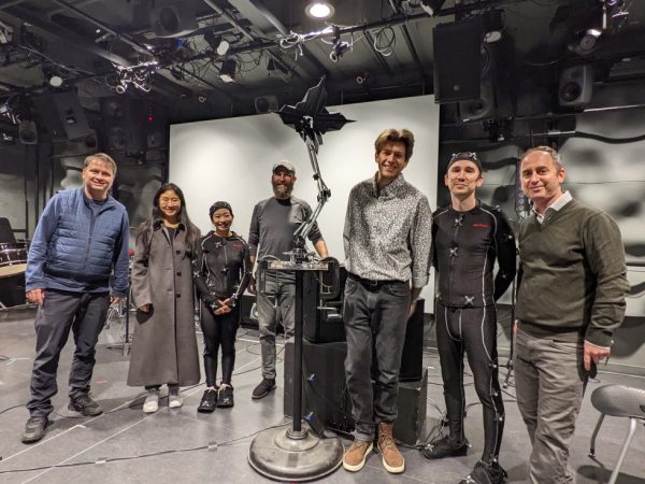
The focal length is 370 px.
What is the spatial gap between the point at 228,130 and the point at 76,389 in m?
3.81

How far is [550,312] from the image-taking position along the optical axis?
149 centimetres

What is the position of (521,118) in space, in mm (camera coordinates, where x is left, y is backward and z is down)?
(-2074, -3832, -1280)

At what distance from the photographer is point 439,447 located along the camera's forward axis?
204 centimetres

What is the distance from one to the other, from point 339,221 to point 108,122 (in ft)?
13.2

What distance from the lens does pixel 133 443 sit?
213cm

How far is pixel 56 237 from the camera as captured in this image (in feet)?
7.47

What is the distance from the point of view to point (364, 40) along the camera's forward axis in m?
4.02

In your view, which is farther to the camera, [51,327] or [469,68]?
[469,68]

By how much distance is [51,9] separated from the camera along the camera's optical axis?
3.81 metres

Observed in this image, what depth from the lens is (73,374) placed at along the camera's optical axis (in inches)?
97.6

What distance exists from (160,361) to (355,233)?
164 centimetres

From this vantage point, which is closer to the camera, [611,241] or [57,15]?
[611,241]

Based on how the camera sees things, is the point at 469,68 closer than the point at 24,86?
Yes

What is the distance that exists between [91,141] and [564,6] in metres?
6.78

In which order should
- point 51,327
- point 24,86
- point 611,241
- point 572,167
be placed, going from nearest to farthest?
point 611,241
point 51,327
point 572,167
point 24,86

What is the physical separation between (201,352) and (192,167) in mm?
2834

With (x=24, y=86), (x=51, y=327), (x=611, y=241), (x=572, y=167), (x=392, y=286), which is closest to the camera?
(x=611, y=241)

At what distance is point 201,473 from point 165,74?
204 inches

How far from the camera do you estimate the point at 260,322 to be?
2.88 m

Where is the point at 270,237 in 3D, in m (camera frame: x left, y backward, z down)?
(0.40, -2.85, -0.04)

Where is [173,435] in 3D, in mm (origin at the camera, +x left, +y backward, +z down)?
(905, -2240, 1174)

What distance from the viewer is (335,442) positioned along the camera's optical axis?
6.75 ft
